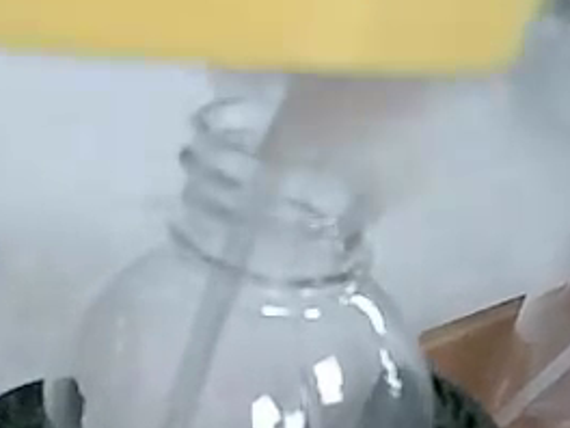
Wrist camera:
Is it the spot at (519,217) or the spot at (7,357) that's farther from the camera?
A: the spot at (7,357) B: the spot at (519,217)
B
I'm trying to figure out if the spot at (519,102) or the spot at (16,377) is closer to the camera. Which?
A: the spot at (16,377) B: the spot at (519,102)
A
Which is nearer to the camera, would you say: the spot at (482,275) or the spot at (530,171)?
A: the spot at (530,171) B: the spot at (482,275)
B
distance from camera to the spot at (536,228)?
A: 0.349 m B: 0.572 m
A
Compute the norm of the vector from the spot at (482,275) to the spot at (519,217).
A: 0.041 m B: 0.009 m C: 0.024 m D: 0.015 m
A
